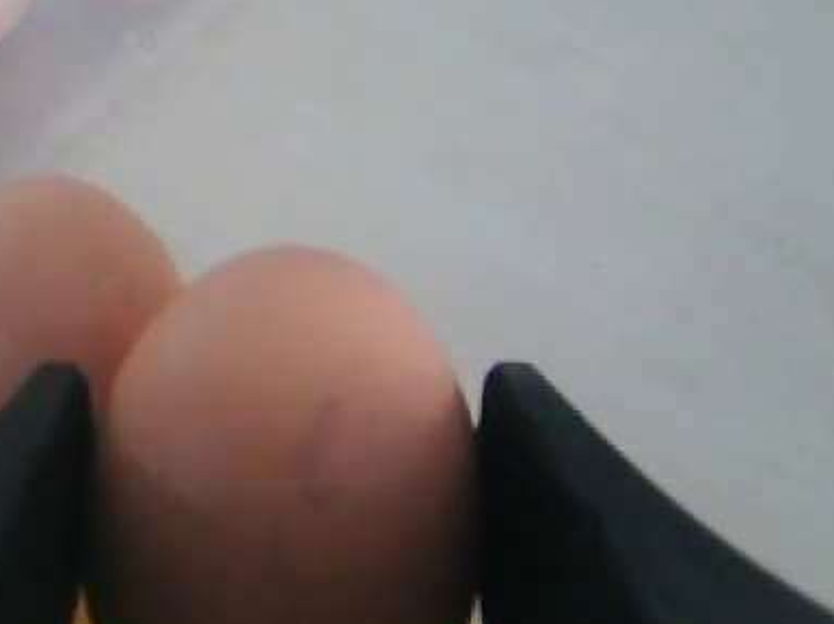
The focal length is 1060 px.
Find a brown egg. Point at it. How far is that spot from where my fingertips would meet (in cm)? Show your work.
Where the fingertips would meet: pixel (287, 441), depth: about 12.0 cm
Brown egg: pixel (288, 510), depth: about 9.4 cm
Forward = object depth - fingertip depth = 9.4 - 12.0 = -2.6 cm
Right of the fingertips: about 0.0 cm
Down from the fingertips: about -0.1 cm
Straight-line distance = sqrt(forward^2 + right^2 + down^2) = sqrt((-2.6)^2 + 0.0^2 + (-0.1)^2) = 2.6 cm
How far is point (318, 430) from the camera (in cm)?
9.6
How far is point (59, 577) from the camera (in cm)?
10.3
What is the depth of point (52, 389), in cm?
10.7
